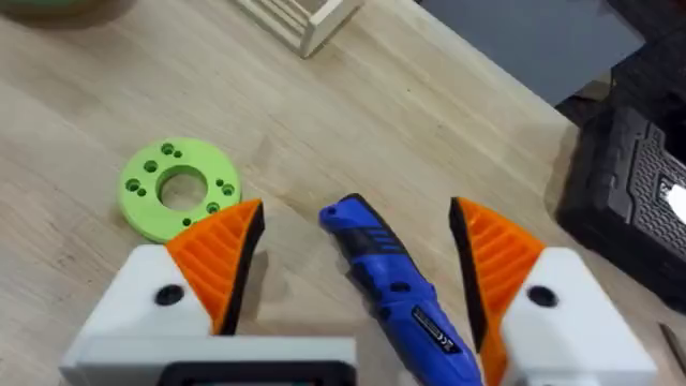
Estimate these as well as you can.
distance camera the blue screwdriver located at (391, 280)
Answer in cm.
31.6 cm

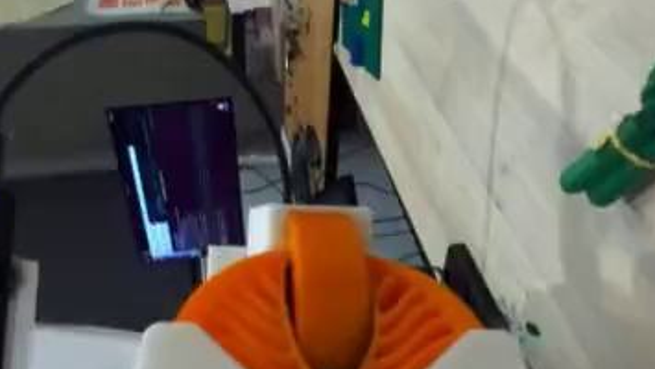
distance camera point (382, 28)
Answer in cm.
67.2 cm

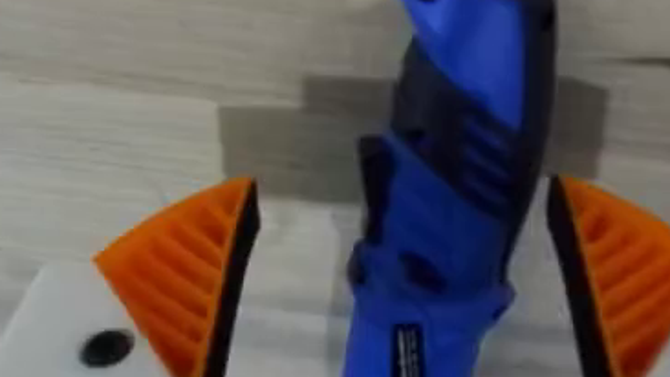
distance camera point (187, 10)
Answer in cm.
21.4 cm

